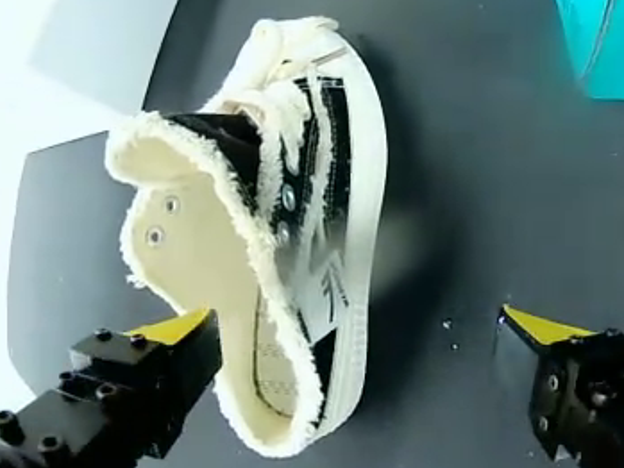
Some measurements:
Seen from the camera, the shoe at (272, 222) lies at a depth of 13.5 cm.
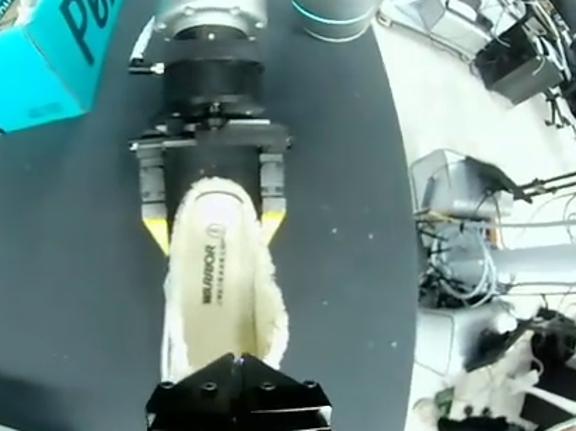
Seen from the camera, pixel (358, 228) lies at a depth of 31.3 cm.
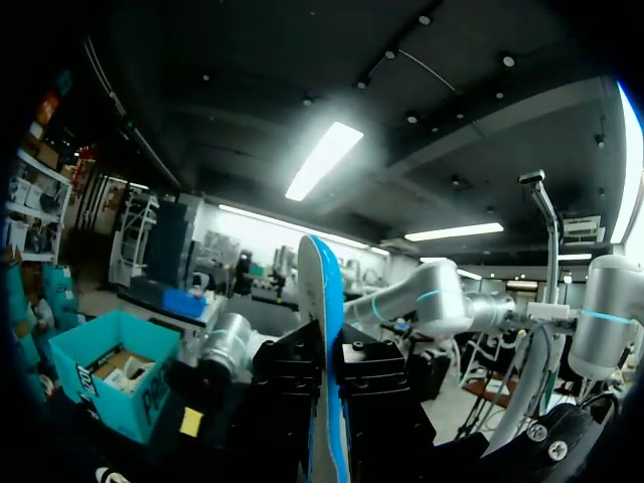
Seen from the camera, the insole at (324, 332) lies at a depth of 9.8 cm.
